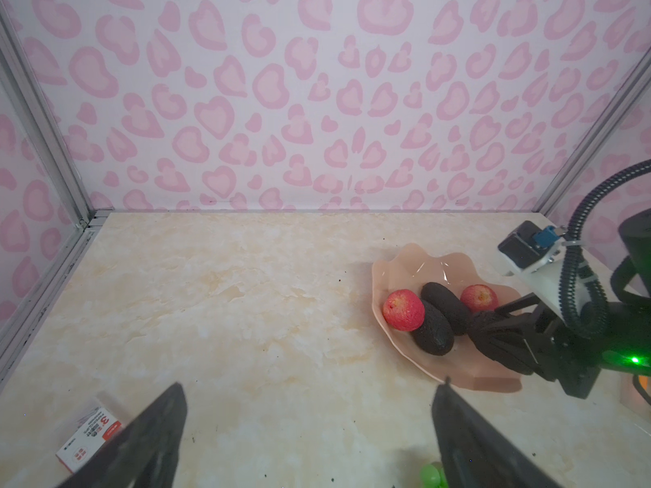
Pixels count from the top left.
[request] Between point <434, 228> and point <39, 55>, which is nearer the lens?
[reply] point <39, 55>
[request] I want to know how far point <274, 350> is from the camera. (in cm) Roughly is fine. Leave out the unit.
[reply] 40
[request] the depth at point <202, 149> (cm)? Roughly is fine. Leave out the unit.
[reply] 55
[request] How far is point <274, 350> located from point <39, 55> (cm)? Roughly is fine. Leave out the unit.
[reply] 58
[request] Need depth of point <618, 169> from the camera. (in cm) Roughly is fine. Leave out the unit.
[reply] 70
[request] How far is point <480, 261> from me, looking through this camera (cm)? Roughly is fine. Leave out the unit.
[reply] 62
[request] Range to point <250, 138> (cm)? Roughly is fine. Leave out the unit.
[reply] 56
